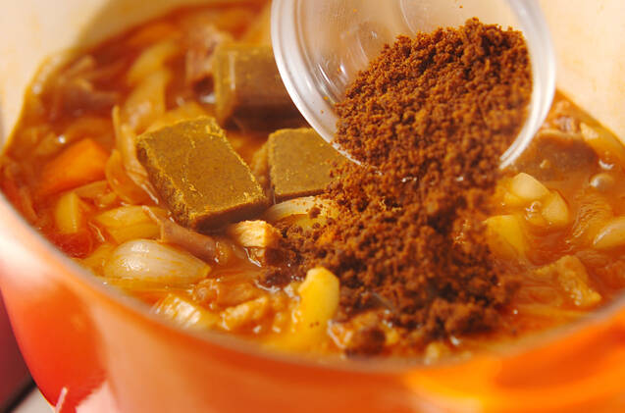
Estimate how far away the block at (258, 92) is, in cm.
69.5
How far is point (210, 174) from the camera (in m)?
0.653
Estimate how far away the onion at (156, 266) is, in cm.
63.5
